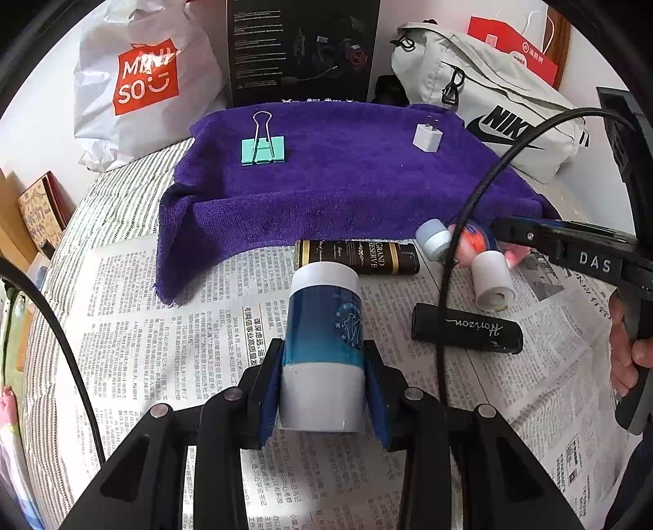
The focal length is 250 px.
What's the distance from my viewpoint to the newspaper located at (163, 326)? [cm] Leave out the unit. 12.6
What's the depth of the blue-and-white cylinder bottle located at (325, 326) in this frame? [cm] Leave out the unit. 9.9
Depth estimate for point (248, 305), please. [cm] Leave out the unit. 13.9
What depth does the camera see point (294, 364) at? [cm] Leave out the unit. 9.3
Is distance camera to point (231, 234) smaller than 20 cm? Yep
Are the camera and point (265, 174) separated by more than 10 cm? Yep
